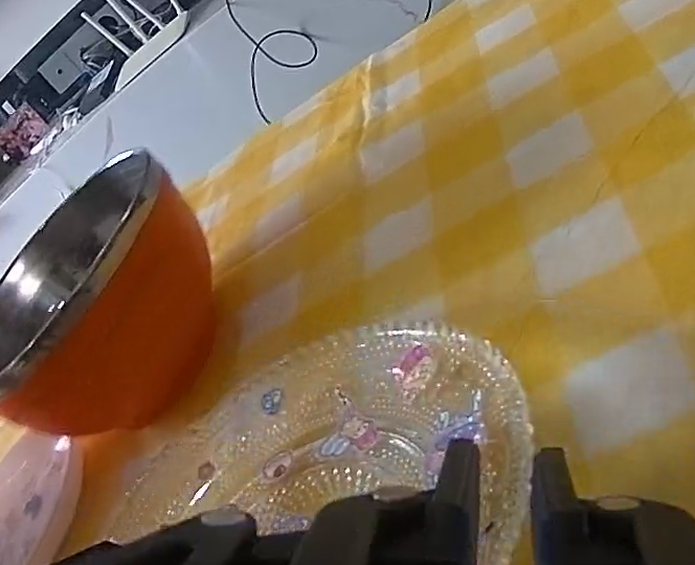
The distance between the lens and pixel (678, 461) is 0.15 m.
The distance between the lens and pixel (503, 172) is 0.26 m.
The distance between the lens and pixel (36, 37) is 1.65 m.
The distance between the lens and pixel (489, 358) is 0.19 m.
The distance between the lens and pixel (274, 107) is 1.47 m.
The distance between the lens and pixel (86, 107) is 1.58 m.
